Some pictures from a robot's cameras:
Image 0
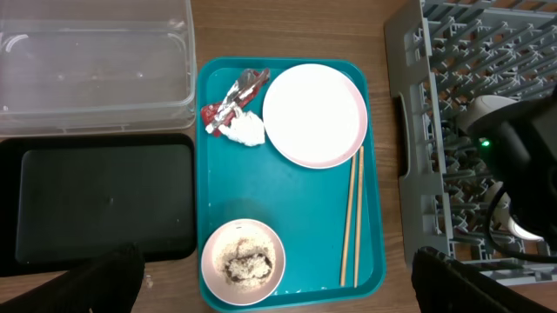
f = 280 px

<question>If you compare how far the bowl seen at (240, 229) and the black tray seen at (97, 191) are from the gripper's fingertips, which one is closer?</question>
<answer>the bowl</answer>
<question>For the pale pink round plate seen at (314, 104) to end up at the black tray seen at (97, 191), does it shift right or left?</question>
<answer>left</answer>
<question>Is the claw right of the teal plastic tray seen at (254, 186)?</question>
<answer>yes</answer>
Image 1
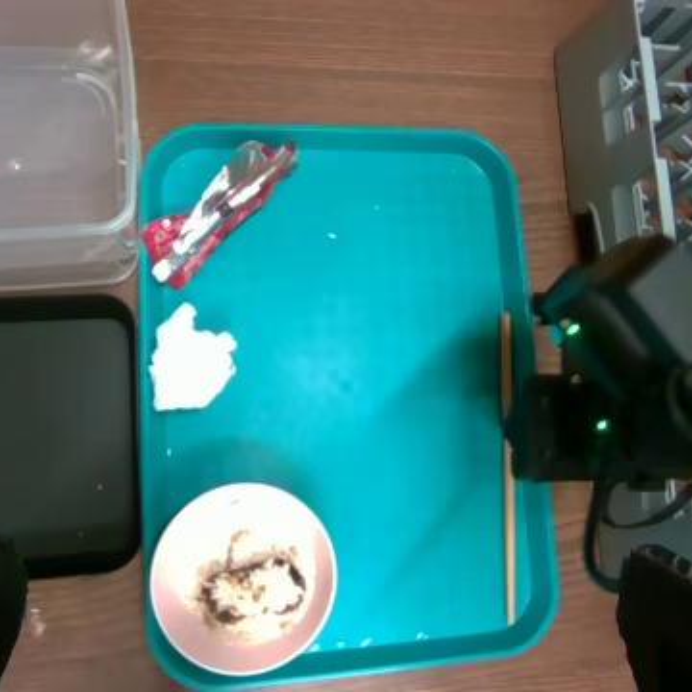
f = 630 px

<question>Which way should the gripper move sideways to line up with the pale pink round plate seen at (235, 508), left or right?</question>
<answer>left</answer>
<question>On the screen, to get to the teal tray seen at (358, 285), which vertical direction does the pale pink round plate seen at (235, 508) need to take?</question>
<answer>up</answer>
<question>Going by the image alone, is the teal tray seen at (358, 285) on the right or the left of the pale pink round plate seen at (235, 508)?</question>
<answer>right</answer>
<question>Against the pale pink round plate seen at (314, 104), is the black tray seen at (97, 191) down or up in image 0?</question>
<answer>down</answer>
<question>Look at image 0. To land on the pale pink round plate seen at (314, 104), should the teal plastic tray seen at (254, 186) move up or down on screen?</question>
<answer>up</answer>
